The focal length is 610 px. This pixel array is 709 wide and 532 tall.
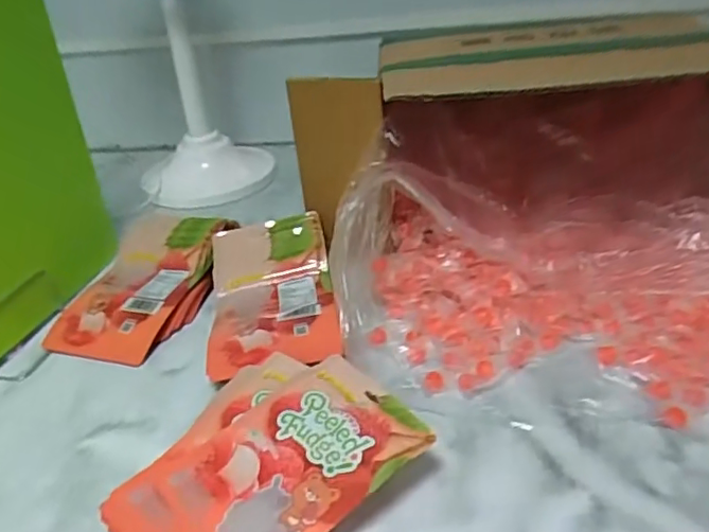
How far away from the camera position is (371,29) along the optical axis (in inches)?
50.95

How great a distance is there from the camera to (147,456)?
64.0cm

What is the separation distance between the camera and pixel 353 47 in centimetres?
134.8

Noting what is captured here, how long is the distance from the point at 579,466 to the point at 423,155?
0.380m

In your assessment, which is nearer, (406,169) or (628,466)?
(628,466)

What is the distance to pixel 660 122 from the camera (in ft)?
2.421

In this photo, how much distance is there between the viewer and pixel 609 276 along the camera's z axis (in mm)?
745

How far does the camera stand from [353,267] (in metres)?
0.756

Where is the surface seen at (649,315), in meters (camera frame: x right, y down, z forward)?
(0.345, 0.058, 0.718)

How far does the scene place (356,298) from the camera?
0.752m

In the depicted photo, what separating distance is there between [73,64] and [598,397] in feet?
4.317

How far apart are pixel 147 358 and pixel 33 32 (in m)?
0.471

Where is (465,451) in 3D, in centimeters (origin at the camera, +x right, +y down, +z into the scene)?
(11.0, 18.3, 60.2)

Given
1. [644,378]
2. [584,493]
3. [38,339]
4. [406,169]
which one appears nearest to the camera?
[584,493]

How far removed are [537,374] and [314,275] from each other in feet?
1.014

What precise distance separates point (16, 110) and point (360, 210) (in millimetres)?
576

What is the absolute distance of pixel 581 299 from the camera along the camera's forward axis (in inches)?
29.40

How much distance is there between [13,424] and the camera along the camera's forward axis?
68.5 cm

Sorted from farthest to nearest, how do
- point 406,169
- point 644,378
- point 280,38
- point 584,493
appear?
1. point 280,38
2. point 406,169
3. point 644,378
4. point 584,493

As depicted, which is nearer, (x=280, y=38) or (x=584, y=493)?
(x=584, y=493)

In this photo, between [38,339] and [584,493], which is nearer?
[584,493]

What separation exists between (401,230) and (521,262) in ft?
0.542

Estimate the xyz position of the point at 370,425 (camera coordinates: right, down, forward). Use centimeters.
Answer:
(1.5, 14.8, 56.9)
